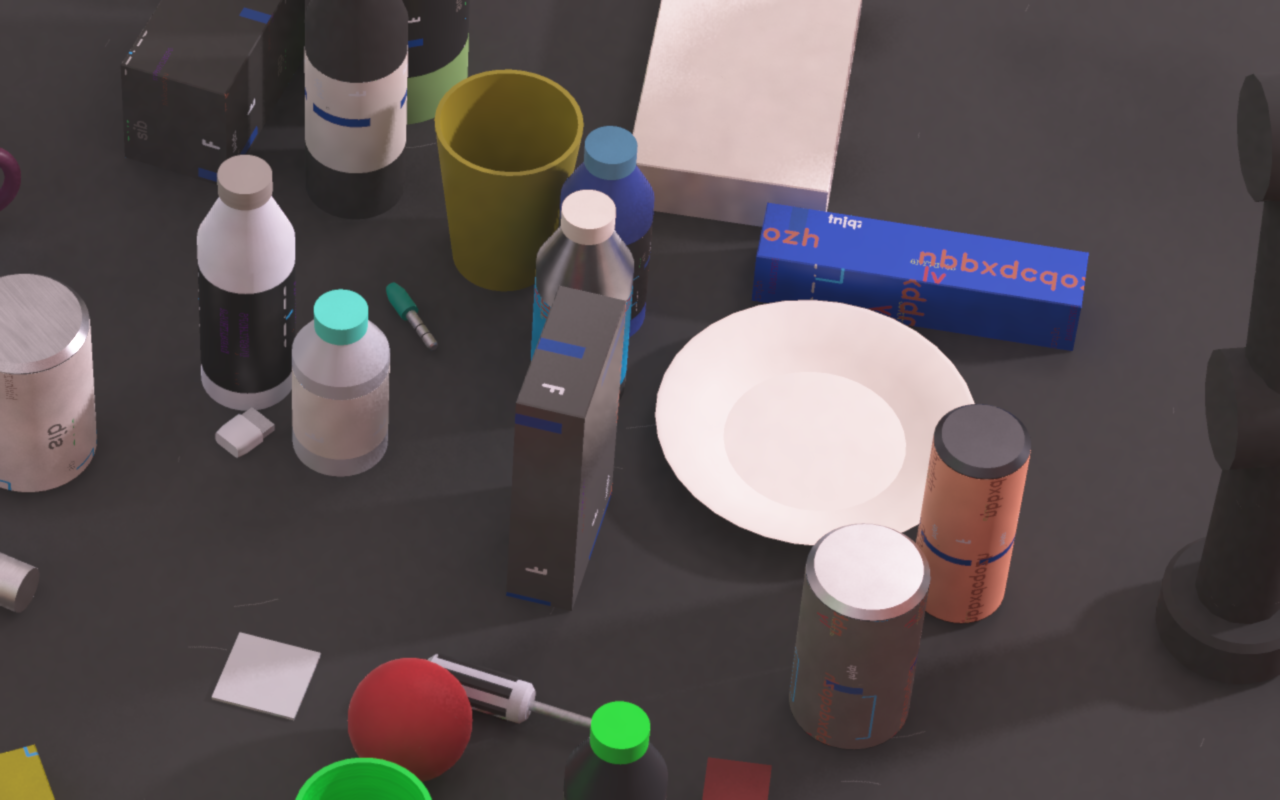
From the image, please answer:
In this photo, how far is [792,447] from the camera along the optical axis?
256.0cm

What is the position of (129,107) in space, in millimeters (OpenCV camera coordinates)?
(-304, -174, 2652)

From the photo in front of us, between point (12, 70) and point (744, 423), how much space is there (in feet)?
1.706

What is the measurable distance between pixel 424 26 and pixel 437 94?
63 mm

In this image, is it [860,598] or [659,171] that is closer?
[860,598]

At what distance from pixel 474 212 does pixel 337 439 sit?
0.165m

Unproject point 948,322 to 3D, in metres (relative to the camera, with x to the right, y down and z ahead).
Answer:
(0.182, -0.046, 2.624)

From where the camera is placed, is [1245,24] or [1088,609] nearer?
[1088,609]

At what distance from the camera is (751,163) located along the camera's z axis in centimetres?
265.9

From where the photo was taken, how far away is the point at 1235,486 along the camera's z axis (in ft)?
7.810

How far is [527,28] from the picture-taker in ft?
9.119

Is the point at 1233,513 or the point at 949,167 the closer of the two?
the point at 1233,513

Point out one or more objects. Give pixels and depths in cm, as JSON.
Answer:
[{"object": "box", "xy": [564, 447], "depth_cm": 237.5}]

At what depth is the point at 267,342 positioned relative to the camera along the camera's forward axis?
2.521 m

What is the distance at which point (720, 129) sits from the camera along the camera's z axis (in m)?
2.676

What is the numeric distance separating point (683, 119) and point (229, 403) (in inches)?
13.20

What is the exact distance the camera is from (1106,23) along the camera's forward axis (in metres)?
2.811

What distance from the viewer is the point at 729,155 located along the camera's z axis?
8.733ft
